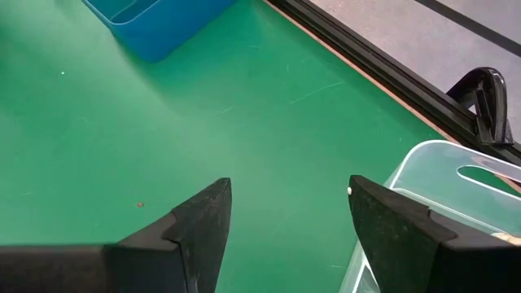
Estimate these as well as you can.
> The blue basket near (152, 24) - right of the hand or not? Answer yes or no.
no
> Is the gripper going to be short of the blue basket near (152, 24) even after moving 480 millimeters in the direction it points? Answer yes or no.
no
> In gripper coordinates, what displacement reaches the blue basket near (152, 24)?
left: 127 millimeters, up: 78 millimeters, forward: 217 millimeters
